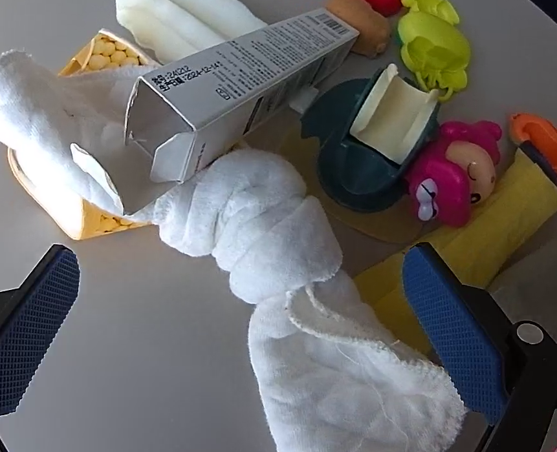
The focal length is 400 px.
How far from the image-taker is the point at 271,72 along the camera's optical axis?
143 millimetres

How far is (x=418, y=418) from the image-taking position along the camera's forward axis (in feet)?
0.377

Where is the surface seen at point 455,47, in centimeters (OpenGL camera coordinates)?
(11.1, 10.3, -21.0)

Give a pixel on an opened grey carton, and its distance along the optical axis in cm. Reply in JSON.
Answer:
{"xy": [242, 85], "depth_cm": 13.1}

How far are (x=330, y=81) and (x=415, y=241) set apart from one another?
10.1cm

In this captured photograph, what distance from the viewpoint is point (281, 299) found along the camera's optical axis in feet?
0.425

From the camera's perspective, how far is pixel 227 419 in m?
0.142

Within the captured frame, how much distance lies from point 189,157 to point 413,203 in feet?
0.327

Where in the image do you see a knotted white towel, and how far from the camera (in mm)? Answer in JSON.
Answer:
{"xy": [261, 214], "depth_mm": 128}

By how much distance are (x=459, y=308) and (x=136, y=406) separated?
12.0cm

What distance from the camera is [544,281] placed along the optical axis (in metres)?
0.147

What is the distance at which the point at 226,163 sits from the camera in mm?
133

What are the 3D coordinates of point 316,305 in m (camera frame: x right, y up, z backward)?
(0.012, -0.026, -0.126)

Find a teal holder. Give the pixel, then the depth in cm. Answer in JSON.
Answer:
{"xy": [358, 150], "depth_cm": 17.4}

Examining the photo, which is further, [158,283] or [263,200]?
[158,283]

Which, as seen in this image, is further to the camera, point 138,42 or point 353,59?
point 353,59

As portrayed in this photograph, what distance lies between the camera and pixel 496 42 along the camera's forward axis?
0.261 m

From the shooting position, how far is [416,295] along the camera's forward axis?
0.108 m

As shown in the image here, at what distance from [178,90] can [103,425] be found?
0.129 m
